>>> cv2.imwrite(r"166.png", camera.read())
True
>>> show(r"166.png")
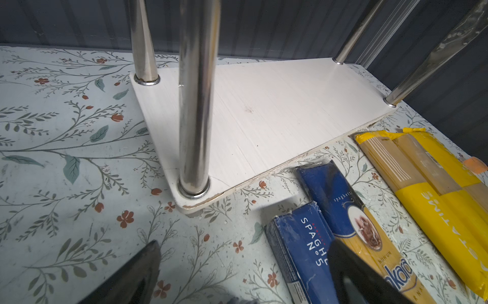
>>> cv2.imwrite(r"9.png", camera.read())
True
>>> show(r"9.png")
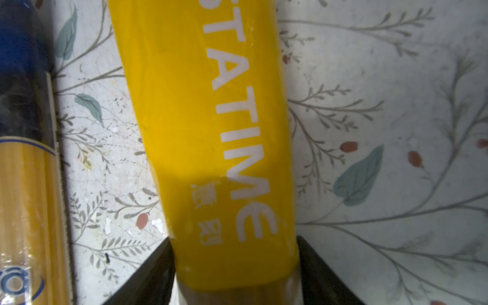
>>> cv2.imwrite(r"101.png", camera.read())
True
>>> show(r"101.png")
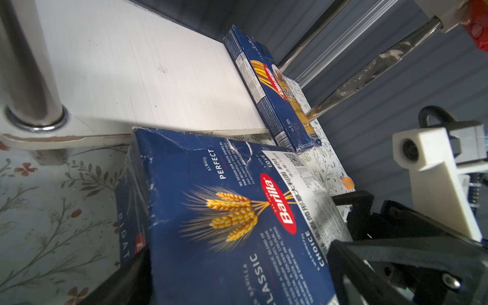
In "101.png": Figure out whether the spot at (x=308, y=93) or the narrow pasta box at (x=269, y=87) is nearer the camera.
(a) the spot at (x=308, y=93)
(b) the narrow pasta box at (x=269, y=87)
(b) the narrow pasta box at (x=269, y=87)
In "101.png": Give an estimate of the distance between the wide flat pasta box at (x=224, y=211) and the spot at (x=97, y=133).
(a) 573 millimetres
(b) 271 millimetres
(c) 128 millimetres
(c) 128 millimetres
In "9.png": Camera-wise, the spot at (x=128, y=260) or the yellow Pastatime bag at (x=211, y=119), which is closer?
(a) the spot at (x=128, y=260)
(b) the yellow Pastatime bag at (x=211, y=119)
(b) the yellow Pastatime bag at (x=211, y=119)
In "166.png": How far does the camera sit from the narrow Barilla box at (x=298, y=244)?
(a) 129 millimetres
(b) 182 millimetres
(b) 182 millimetres
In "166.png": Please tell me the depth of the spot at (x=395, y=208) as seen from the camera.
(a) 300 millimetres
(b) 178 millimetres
(a) 300 millimetres
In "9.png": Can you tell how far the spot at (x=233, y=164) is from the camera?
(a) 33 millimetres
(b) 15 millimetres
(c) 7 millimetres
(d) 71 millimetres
(d) 71 millimetres
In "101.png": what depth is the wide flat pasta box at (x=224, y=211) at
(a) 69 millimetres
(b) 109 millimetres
(b) 109 millimetres
